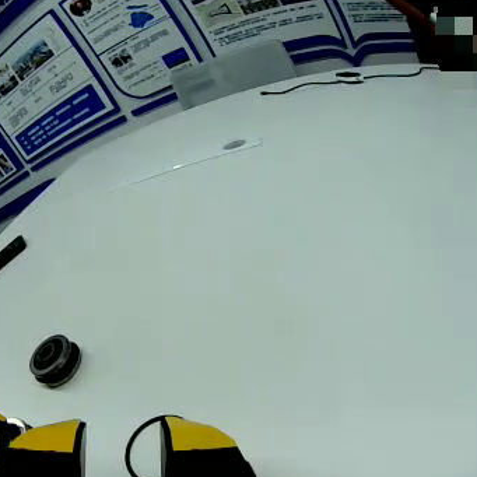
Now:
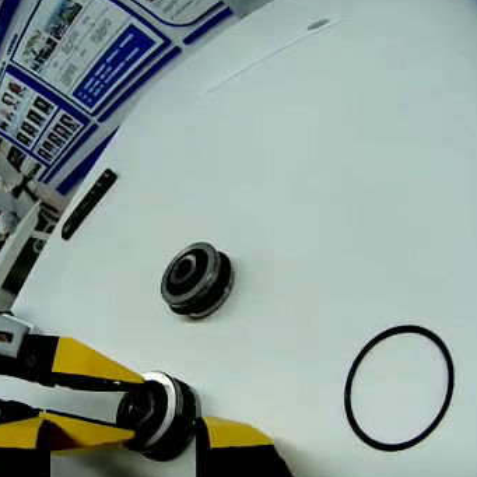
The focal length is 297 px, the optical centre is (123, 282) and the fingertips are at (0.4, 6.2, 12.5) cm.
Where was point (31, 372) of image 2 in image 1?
out of view
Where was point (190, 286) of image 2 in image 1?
[48, 364]
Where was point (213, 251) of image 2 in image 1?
[67, 342]
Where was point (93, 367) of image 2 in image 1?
out of view
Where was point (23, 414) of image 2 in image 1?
out of view
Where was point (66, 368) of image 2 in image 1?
out of view
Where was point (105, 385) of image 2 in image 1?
out of view
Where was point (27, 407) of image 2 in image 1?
out of view
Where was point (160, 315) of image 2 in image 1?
[28, 378]
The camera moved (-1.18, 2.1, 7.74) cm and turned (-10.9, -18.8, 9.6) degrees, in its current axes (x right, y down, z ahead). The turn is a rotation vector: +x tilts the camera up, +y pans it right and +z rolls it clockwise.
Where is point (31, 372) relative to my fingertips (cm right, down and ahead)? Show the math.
Same point in image 1: out of view, so can't triangulate
Depth ≈ 14.5 cm
Right of the camera ≈ -4.8 cm
Down from the camera ≈ 4.7 cm
From the fingertips = (right, down, depth) - fingertips = (-4.8, 4.7, 14.5) - (0.4, 6.2, 12.5) = (-5.2, -1.5, 2.0) cm
Would closing now pinch that exact spot? no
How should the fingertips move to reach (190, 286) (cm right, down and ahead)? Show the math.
Same point in image 1: (48, 364)
Lens distortion: too large to triangulate
Depth ≈ 15.6 cm
Right of the camera = (x - centre x) * depth / focal length = (190 - 123) * 15.6 / 297 = 3.5 cm
Down from the camera = (y - centre y) * depth / focal length = (286 - 282) * 15.6 / 297 = 0.2 cm
From the fingertips = (right, down, depth) - fingertips = (3.5, 0.2, 15.6) - (0.4, 6.2, 12.5) = (3.1, -6.0, 3.1) cm
Would closing now pinch that exact spot? no
